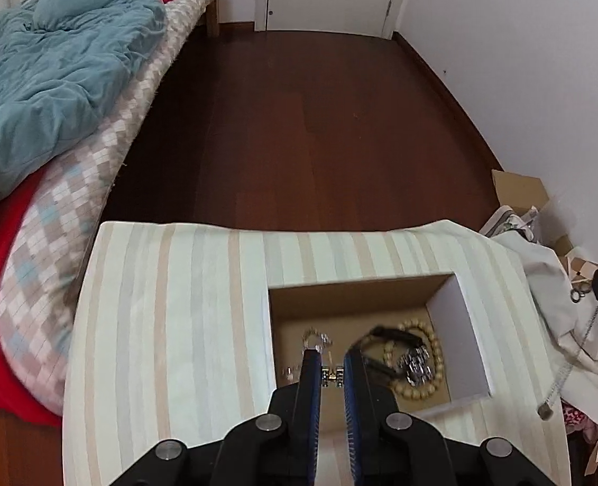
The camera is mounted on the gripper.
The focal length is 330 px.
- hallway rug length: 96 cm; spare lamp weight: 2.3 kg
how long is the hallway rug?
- the hallway rug is 96 cm long.
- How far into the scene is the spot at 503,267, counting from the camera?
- 373 mm
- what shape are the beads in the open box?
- the beads look round.
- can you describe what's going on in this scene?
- a black two-fingered gripper is reaching over an open box of jewelry-like items, which sits on a surface covered with striped cloth. there's a bed with rumpled bedding off to the left, and some cardboard and fabric piled on the right. a door and a white wall are visible beyond the dark reddish floor.
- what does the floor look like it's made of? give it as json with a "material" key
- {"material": "wood"}
